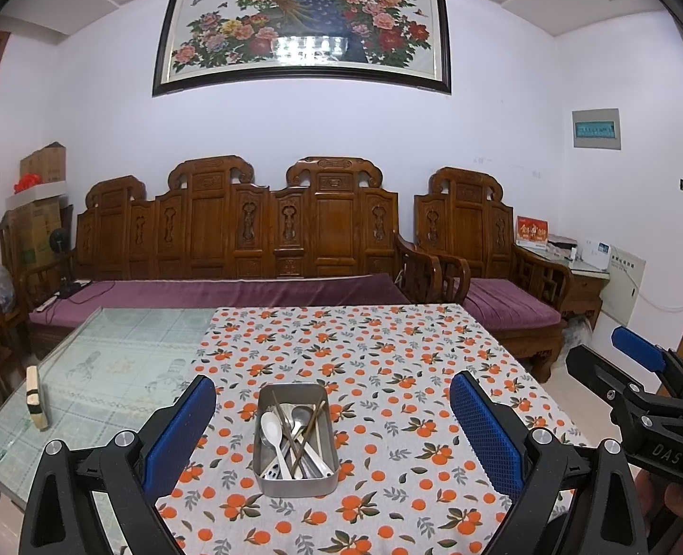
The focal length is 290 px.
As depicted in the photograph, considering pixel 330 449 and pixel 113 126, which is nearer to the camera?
pixel 330 449

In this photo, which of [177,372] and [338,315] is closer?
[177,372]

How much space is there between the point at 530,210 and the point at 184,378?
2136 millimetres

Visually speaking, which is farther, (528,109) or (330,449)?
(528,109)

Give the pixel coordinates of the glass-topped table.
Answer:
(111, 365)

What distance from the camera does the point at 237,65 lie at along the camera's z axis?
1.290m

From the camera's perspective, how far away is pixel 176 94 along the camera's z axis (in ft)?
4.262

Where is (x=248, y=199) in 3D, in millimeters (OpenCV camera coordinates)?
(-507, -432, 1513)

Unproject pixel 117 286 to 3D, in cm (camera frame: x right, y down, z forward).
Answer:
(-131.1, 3.4, 134.0)

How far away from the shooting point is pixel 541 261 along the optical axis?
1374 mm

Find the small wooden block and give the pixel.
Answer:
[36,398]

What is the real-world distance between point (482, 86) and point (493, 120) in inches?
9.82

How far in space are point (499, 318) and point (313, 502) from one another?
42.31 inches

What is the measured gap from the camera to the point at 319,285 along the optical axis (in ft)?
4.708

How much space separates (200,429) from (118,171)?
6.679ft

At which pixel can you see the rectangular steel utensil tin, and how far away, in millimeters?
(295,439), 424 millimeters

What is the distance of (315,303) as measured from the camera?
1.241 metres

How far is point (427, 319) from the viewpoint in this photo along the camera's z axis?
0.896 metres

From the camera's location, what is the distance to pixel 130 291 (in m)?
1.286

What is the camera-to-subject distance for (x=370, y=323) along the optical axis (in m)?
0.859
